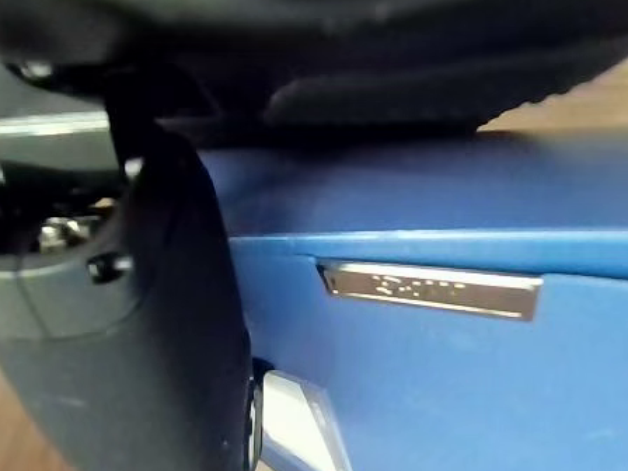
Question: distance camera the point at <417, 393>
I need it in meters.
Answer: 0.079 meters.

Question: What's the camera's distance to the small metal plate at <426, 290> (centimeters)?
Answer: 6.4 centimeters.

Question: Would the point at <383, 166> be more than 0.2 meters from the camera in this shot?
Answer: No.

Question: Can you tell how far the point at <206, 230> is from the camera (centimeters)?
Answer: 6.1 centimeters.

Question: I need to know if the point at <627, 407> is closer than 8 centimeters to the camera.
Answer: Yes.

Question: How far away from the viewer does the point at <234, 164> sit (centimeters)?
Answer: 9.1 centimeters.

